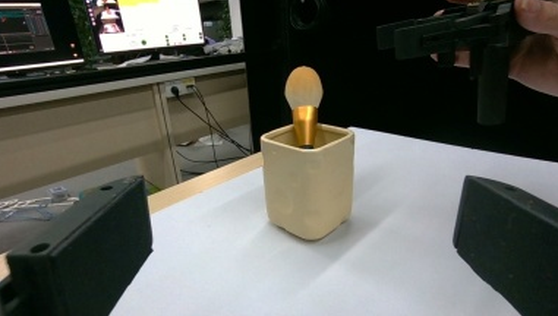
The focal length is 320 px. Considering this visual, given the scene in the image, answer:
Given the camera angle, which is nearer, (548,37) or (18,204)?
(548,37)

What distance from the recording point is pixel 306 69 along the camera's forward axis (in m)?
0.366

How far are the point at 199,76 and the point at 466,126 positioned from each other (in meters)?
1.204

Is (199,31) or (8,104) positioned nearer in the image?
(8,104)

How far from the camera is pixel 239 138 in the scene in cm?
191.5

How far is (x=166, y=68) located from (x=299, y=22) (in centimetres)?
56.5

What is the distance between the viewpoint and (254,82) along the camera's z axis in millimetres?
1424

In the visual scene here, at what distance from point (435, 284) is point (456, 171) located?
0.870 feet

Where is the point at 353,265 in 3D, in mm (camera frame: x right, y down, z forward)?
(73, 105, 307)

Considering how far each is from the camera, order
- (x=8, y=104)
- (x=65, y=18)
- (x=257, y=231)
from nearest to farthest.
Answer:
(x=257, y=231) → (x=8, y=104) → (x=65, y=18)

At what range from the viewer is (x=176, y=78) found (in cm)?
150.0

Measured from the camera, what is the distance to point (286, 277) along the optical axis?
0.296m

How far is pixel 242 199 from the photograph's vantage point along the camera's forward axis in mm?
444

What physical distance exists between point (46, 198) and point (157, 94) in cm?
101.0

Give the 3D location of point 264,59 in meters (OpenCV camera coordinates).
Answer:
(-0.064, -0.431, 1.388)

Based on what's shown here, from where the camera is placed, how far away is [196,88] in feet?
5.256

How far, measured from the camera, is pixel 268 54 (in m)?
1.385

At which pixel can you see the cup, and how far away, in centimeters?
(306, 182), 30.8 centimeters
